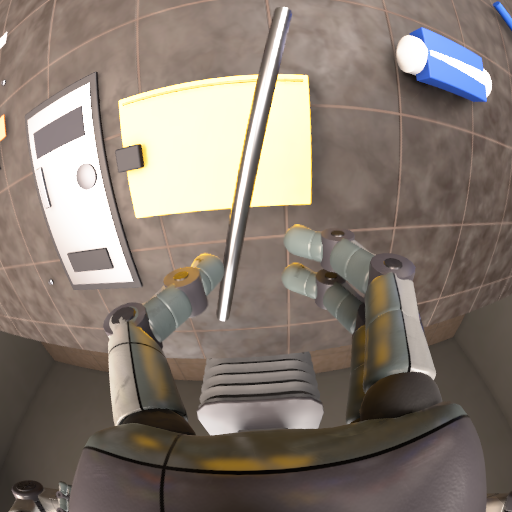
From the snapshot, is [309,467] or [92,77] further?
[92,77]

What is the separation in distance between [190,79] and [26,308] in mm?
623

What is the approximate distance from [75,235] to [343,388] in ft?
6.254

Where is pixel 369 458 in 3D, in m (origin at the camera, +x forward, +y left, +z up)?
(0.020, -0.016, -0.028)

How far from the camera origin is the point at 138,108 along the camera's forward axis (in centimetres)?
18.3

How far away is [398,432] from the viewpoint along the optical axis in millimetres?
24

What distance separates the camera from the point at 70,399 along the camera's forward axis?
1378mm

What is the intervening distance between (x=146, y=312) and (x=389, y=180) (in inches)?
12.05

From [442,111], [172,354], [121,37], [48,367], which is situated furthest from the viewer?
[48,367]

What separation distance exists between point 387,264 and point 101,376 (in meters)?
2.530

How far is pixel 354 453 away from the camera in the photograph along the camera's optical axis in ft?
0.073

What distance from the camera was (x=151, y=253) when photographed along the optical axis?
0.301 m

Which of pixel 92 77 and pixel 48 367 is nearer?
pixel 92 77

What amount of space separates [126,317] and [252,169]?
0.089 meters

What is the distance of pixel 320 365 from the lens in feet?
5.398

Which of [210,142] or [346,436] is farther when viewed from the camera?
[210,142]

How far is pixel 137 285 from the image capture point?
0.319m

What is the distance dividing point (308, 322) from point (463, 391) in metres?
2.101

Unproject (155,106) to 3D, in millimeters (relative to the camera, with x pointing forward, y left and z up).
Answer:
(184, 102, 152)

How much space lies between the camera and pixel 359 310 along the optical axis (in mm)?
86

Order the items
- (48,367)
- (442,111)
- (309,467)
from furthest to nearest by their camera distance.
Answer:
(48,367)
(442,111)
(309,467)

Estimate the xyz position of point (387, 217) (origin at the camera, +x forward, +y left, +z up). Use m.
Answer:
(0.282, -0.183, 0.054)

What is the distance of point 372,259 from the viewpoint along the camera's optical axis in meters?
0.077
